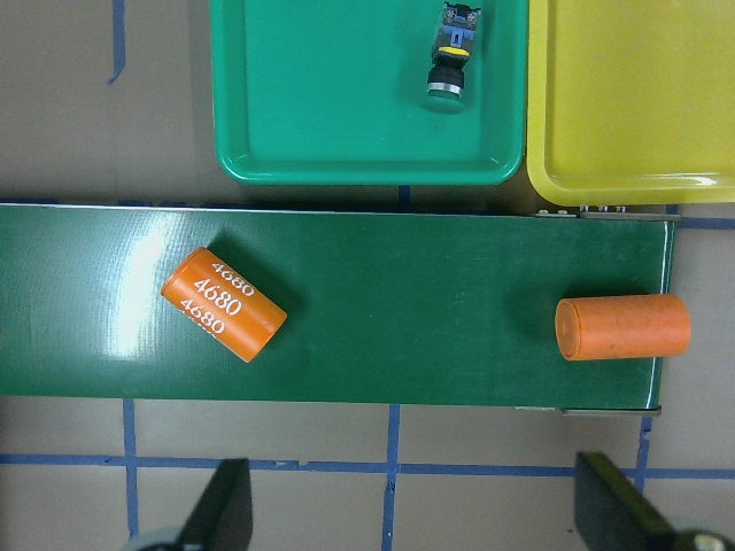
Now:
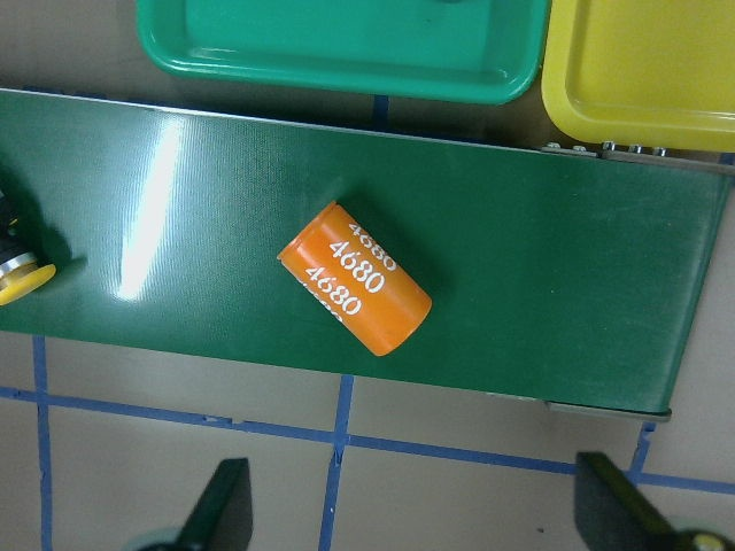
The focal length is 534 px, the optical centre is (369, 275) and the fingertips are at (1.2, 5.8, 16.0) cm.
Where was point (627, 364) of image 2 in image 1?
[617, 370]
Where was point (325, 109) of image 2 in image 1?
[360, 199]
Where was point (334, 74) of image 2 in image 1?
[369, 173]
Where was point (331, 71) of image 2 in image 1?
[366, 172]
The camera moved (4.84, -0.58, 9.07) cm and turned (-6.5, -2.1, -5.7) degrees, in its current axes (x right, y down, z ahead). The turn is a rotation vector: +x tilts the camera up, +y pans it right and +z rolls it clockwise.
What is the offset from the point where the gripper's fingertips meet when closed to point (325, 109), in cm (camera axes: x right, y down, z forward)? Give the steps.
Same point in image 1: (360, 199)
Lens distortion: small
Corrected for the turn = (360, 199) rotated by (6.5, 2.1, 5.7) degrees = (390, 136)
Shift in x = 390 − 325 = 65 px
Pixels from centre = 390 − 369 = 21 px
Depth = (focal length × move right − pixels from centre × move ahead) / shift = (534 × 4.84 − 21 × 9.07) / 65 = (2584.56 − 190.47) / 65 = 2394.09 / 65 = 36.8 cm
Right of the camera = (x − centre x) × depth / focal length = (325 − 369) × 36.8 / 534 = -3.0 cm
Down from the camera = (y − centre y) × depth / focal length = (109 − 275) × 36.8 / 534 = -11.4 cm
Offset = (right, down, depth) − fingertips = (-3.0, -11.4, 36.8) − (1.2, 5.8, 16.0) = (-4.2, -17.2, 20.8) cm
Between the fingers? no
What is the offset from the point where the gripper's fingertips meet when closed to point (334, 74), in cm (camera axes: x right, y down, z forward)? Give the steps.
Same point in image 1: (369, 173)
Lens distortion: small
Corrected for the turn = (369, 173) rotated by (6.5, 2.1, 5.7) degrees = (402, 110)
Shift in x = 402 − 334 = 68 px
Pixels from centre = 402 − 369 = 33 px
Depth = (focal length × move right − pixels from centre × move ahead) / shift = (534 × 4.84 − 33 × 9.07) / 68 = (2584.56 − 299.31) / 68 = 2285.25 / 68 = 33.6 cm
Right of the camera = (x − centre x) × depth / focal length = (334 − 369) × 33.6 / 534 = -2.2 cm
Down from the camera = (y − centre y) × depth / focal length = (74 − 275) × 33.6 / 534 = -12.6 cm
Offset = (right, down, depth) − fingertips = (-2.2, -12.6, 33.6) − (1.2, 5.8, 16.0) = (-3.4, -18.4, 17.6) cm
Between the fingers? no
